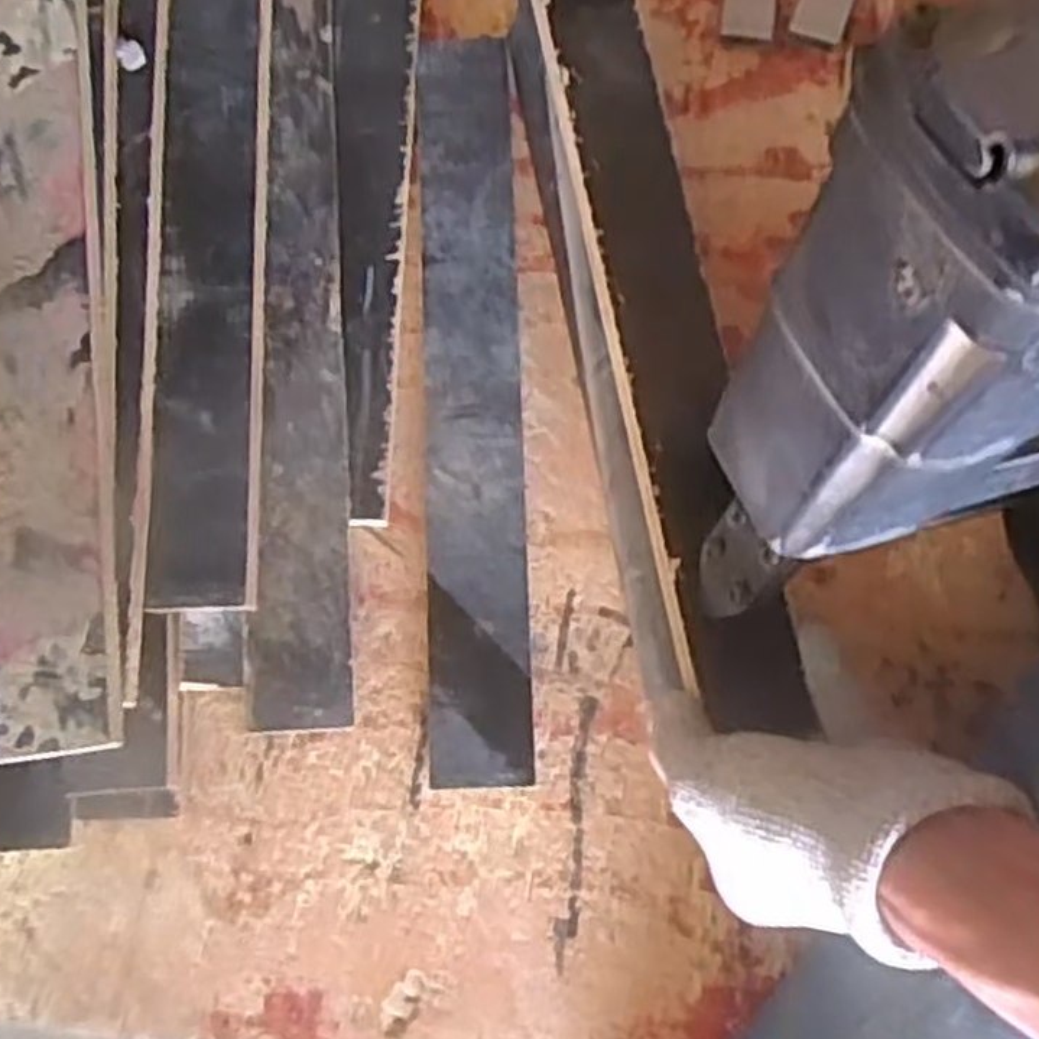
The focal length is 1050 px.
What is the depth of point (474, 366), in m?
0.49
